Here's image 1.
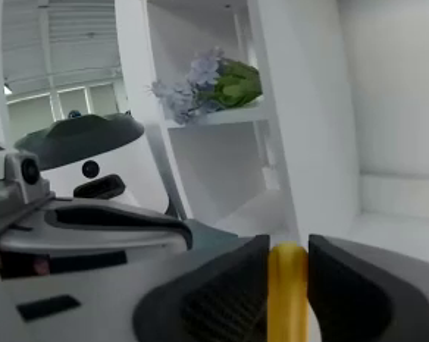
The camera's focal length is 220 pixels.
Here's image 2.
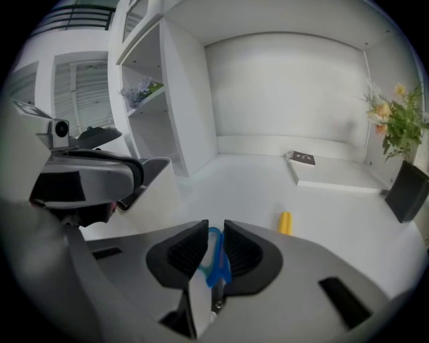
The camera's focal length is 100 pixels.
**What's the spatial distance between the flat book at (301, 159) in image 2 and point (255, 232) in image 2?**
31.4 cm

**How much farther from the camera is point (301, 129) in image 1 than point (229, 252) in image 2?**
15.1 cm

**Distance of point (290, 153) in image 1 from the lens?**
22.8 cm

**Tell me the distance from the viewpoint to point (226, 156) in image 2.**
42.2 cm

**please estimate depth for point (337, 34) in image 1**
28.0 cm

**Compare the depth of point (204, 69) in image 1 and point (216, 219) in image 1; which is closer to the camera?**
Point (204, 69) in image 1

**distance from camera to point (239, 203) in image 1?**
55.7 cm

